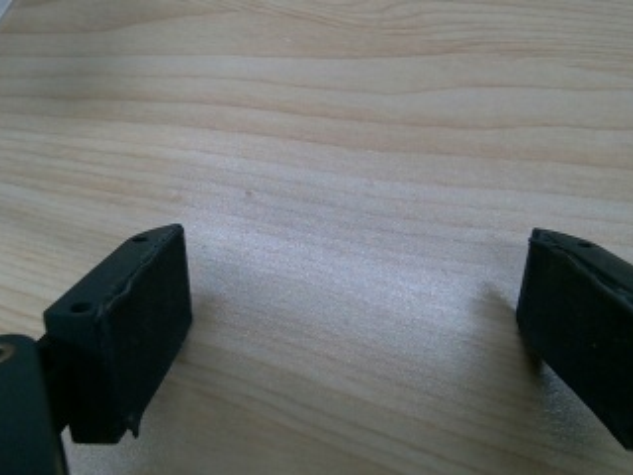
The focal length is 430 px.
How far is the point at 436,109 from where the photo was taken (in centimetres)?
13.0

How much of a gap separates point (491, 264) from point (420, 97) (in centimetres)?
5.7

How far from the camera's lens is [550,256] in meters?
0.079

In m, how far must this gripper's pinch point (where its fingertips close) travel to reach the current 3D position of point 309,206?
0.019

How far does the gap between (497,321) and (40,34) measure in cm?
17.0

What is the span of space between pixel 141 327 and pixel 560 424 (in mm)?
87

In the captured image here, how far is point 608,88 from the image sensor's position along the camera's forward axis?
5.28 inches

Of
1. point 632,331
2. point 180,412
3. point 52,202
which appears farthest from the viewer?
point 52,202

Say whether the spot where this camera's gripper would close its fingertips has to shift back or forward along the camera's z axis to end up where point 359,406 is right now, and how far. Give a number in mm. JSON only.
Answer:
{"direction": "back", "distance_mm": 20}

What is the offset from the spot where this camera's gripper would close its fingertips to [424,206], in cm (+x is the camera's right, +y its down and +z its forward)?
(2.0, -1.5, 0.3)

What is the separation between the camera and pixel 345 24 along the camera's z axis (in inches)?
5.82

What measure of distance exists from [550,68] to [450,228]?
0.235 ft

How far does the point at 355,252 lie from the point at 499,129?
0.060 metres

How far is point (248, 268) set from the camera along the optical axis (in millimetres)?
107

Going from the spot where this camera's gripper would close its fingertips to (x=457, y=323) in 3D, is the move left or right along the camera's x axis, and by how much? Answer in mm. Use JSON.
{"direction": "right", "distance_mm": 24}

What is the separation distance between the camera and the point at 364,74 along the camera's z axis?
137mm

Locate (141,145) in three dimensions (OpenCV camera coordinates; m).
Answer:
(-0.051, -0.027, 0.125)

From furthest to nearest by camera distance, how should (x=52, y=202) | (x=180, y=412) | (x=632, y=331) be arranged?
1. (x=52, y=202)
2. (x=180, y=412)
3. (x=632, y=331)

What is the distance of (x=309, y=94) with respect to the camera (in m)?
0.133

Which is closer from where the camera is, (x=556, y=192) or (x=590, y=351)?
(x=590, y=351)

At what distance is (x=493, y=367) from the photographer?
0.096 meters

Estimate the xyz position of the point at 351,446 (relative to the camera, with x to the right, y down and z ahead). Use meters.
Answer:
(0.007, 0.043, 0.089)

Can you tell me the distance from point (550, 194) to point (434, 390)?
0.063 m

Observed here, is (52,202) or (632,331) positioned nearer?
(632,331)

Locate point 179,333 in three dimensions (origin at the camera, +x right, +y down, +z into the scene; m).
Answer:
(-0.029, 0.020, 0.090)

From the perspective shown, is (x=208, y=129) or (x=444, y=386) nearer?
(x=444, y=386)

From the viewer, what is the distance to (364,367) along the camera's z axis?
9.6 centimetres
